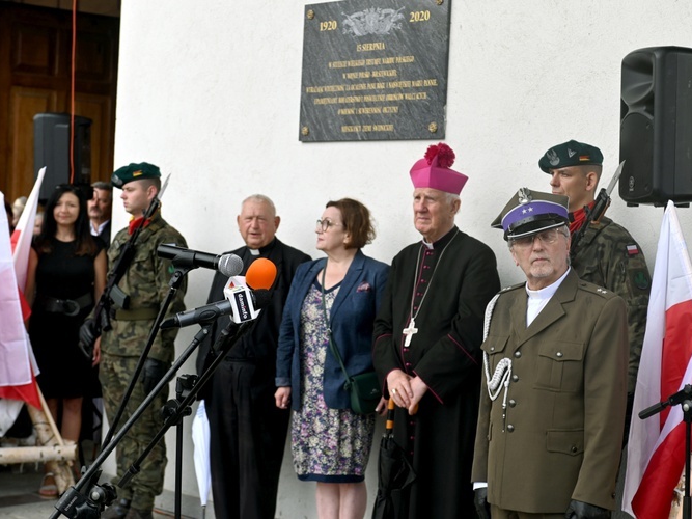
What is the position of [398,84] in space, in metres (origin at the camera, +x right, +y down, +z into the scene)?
(0.29, -0.95, 6.17)

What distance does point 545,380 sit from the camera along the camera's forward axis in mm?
4088

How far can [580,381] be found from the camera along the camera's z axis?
405 centimetres

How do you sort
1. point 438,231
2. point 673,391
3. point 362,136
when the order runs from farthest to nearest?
point 362,136
point 438,231
point 673,391

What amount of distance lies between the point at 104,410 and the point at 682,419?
434 centimetres

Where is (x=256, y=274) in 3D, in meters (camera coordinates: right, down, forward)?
(-0.28, 0.05, 3.60)

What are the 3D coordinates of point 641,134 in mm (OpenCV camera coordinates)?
(1187, -502, 4561)

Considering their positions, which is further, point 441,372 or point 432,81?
point 432,81

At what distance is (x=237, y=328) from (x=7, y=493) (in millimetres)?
4309

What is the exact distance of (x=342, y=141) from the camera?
640cm

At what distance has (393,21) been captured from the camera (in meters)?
6.21

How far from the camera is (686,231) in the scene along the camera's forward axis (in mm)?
5074

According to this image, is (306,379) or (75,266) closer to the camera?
(306,379)

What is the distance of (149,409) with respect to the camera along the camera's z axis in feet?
21.4

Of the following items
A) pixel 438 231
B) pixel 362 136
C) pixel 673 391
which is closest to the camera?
pixel 673 391

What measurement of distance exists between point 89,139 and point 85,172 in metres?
0.29

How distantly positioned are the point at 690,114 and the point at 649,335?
0.88 m

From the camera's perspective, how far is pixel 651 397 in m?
4.47

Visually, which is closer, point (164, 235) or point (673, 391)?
point (673, 391)

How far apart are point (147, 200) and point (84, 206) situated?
100cm

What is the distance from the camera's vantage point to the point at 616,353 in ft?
13.1

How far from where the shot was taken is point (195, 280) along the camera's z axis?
7219 mm

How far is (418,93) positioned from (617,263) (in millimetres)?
1746
